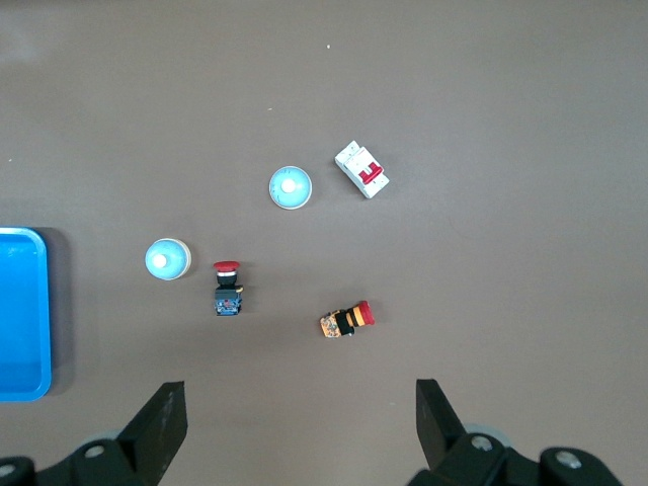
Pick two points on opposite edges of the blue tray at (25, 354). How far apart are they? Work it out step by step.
Actual size ≈ 25.8 cm
Edge pixels: (25, 228), (25, 400)
Size in pixels = 400 − 228 = 172 px
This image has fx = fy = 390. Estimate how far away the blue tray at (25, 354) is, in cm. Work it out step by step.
Depth = focal length × actual size ÷ size in pixels = 390 × 25.8 ÷ 172 = 58.5 cm
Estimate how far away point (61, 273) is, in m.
0.605
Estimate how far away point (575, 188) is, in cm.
59.9
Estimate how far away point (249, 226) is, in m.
0.602
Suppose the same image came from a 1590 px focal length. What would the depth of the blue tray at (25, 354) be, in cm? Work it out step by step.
Depth = focal length × actual size ÷ size in pixels = 1590 × 25.8 ÷ 172 = 238.5 cm
